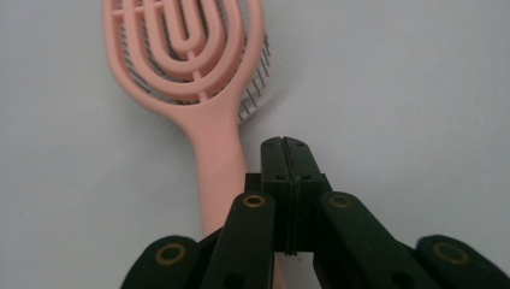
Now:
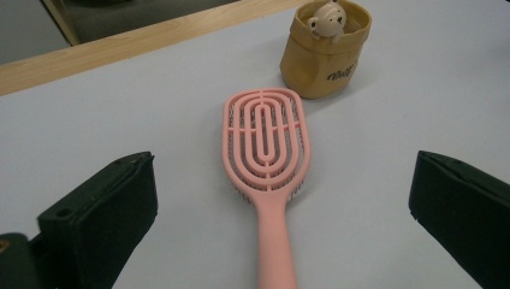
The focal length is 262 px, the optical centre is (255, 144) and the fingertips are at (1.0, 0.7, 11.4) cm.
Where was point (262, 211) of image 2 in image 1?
[195, 136]
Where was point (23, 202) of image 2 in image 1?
out of view
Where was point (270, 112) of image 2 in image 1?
out of view
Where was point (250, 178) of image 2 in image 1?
[167, 88]
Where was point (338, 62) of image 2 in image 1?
out of view
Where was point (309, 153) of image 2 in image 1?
[259, 11]
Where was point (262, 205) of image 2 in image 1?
[195, 127]
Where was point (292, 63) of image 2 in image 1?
out of view
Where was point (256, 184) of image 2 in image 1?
[180, 96]
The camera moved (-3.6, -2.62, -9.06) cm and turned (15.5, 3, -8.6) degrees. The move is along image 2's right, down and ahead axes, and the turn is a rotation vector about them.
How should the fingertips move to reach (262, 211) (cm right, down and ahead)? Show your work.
In image 1: (195, 136)
Lens distortion: small
Corrected for the turn = (195, 136) rotated by (-15.5, -3, 8.6) degrees = (175, 198)
Shift in x = 175 − 262 = -87 px
Pixels from centre = 175 − 255 = -80 px
Depth = (focal length × move right − pixels from centre × move ahead) ÷ shift = (262 × (-3.6) − (-80) × (-9.06)) ÷ (-87) = (-943.2 − 724.8) ÷ (-87) = -1668 ÷ (-87) = 19.2 cm
Right of the camera = (x − centre x) × depth ÷ focal length = (262 − 255) × 19.2 ÷ 262 = 0.5 cm
Down from the camera = (y − centre y) × depth ÷ focal length = (211 − 144) × 19.2 ÷ 262 = 4.9 cm
Offset = (right, down, depth) − fingertips = (0.5, 4.9, 19.2) − (1.0, 0.7, 11.4) = (-0.5, 4.2, 7.8) cm
Between the fingers? no
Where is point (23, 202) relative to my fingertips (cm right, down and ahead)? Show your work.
In image 1: out of view, so can't triangulate
Estimated depth ≈ 21.8 cm
Right of the camera ≈ -19.5 cm
Down from the camera ≈ 4.9 cm
Offset = (right, down, depth) − fingertips = (-19.5, 4.9, 21.8) − (1.0, 0.7, 11.4) = (-20.5, 4.2, 10.4) cm
Between the fingers? no
